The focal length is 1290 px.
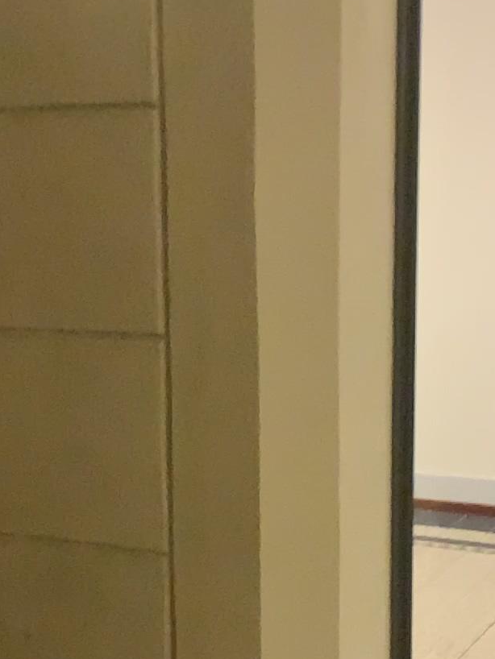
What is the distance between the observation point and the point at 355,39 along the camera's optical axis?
7.45 ft

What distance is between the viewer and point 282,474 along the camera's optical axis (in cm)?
219

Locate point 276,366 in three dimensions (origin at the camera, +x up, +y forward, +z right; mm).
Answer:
(-62, 2173, 49)

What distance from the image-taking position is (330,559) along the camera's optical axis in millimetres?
2249

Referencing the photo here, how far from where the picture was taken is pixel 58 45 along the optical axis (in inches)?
89.4

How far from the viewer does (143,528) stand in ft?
7.45

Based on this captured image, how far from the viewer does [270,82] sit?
2.13 m

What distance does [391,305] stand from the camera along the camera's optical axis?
2.41m

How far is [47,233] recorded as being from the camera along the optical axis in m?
2.31

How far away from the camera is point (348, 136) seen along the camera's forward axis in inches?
89.6
